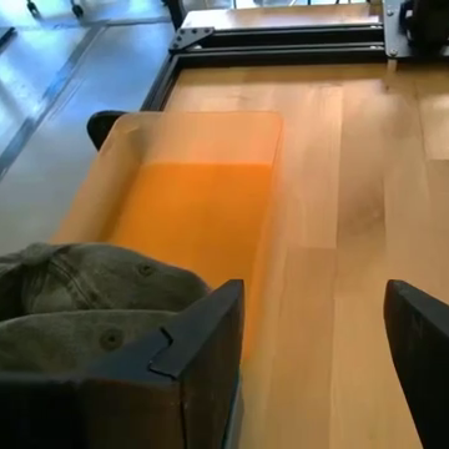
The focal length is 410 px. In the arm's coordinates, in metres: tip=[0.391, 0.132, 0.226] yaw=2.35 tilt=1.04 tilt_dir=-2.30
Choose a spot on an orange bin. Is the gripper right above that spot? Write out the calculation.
Orange bin: at (173, 201)
Spot straight below the gripper: below the image
Gap right in the image ≈ -0.145 m
Gap up in the image ≈ 0.253 m
Image right, in the arm's axes = (cos(yaw), sin(yaw)) = (cos(2.35), sin(2.35)) = (-0.703, 0.711)
Image up, in the arm's axes = (-sin(yaw), cos(yaw)) = (-0.711, -0.703)
Move = gap right × image right + gap up × image up = -0.145 × (-0.703, 0.711) + 0.253 × (-0.711, -0.703) = (-0.078, -0.281) m
New position = tip + move = (0.391, 0.132) + (-0.078, -0.281) = (0.313, -0.149) m
Length of the move = √((-0.078)² + (-0.281)²) = 0.292 m
Lined up (within 0.02 m)? 0.292 ≥ 0.02, so no
